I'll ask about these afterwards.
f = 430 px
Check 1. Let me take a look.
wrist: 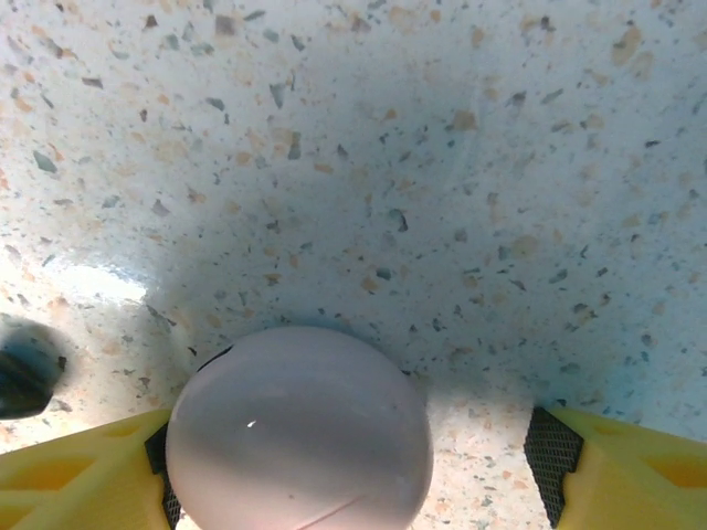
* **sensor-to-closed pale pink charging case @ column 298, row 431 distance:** 0.070 m
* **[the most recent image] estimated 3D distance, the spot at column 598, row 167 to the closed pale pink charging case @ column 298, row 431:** 0.066 m
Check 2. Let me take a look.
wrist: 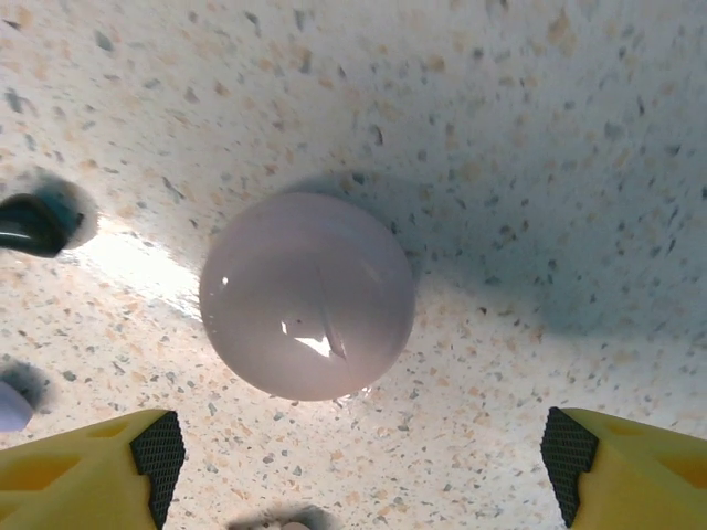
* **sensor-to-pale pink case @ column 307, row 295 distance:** 0.096 m
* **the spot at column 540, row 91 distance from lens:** 0.094 m
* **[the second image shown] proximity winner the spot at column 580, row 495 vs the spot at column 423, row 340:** The spot at column 580, row 495
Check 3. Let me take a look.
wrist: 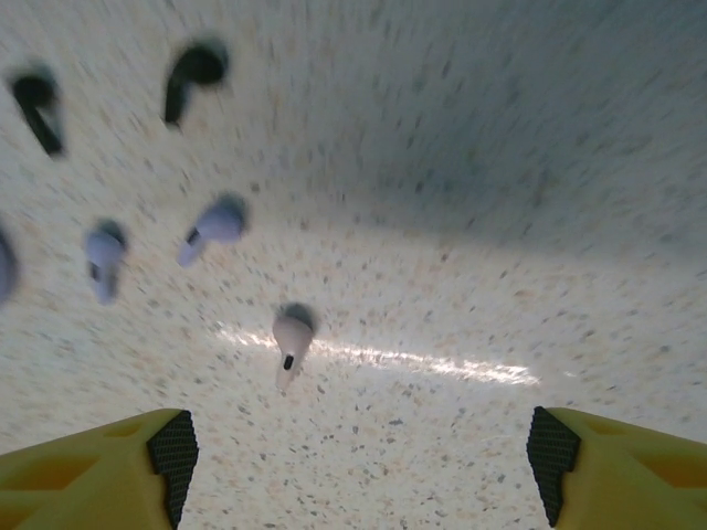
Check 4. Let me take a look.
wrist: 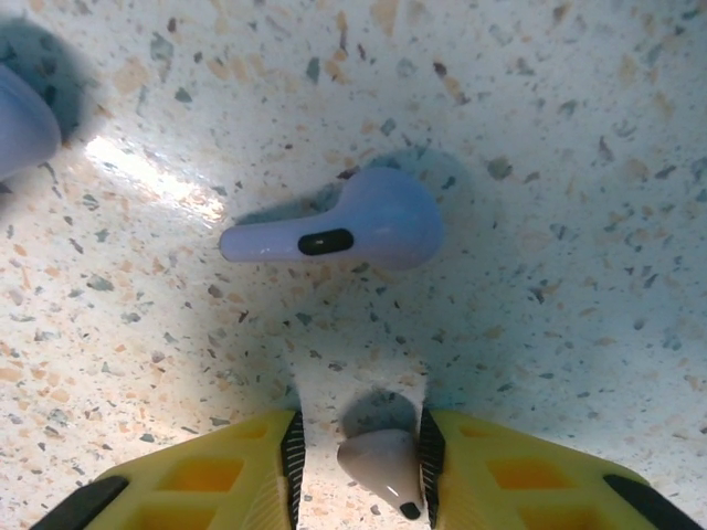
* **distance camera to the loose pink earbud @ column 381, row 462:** 0.085 m
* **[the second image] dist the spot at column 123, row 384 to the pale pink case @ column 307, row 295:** 0.069 m
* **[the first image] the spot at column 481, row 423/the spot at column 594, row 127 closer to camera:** The spot at column 594, row 127
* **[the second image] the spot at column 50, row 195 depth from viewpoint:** 0.106 m
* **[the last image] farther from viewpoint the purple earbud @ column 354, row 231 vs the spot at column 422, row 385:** The spot at column 422, row 385
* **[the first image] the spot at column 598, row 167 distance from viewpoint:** 0.072 m
